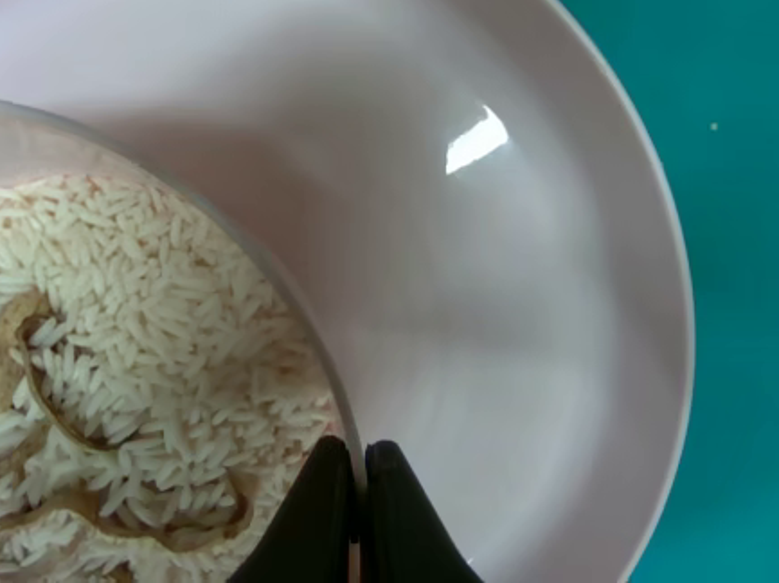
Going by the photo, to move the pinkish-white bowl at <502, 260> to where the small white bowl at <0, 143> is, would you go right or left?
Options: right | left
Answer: left
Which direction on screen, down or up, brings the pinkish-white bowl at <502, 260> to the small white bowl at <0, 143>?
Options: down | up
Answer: up
